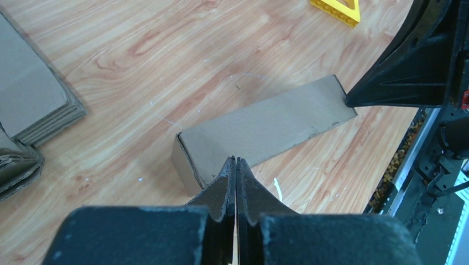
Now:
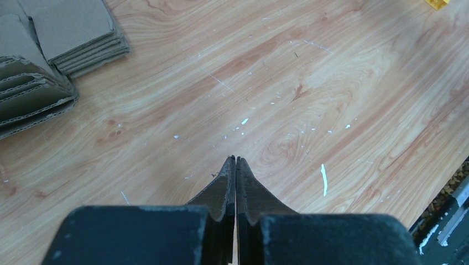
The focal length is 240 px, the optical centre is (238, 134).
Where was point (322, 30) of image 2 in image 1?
[257, 61]
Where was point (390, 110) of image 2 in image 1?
hidden
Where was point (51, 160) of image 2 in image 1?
[25, 224]
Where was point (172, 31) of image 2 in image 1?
[124, 86]
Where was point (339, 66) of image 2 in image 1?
[277, 90]
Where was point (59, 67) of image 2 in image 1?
[22, 140]
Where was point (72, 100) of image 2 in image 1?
[38, 168]
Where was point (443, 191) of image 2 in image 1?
[385, 179]
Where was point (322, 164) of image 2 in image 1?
[275, 178]
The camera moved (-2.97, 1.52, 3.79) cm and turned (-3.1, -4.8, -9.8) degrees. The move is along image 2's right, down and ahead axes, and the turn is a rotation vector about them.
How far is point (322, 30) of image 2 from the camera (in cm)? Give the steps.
In image 1: (257, 61)
Lens distortion: small
With the camera's turn undone = (257, 61) rotated by (3.1, 4.8, 9.8) degrees = (292, 52)
Parallax in x = 292 − 322 = -30 px
Pixels from centre = 292 − 238 = 54 px
Depth = (focal length × move right − pixels from centre × move ahead) ÷ parallax = (240 × (-2.97) − 54 × 3.79) ÷ (-30) = (-712.8 − 204.66) ÷ (-30) = -917.46 ÷ (-30) = 30.6 cm
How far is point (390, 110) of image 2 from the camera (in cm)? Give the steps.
In image 1: hidden, so can't triangulate
Depth ≈ 30.0 cm
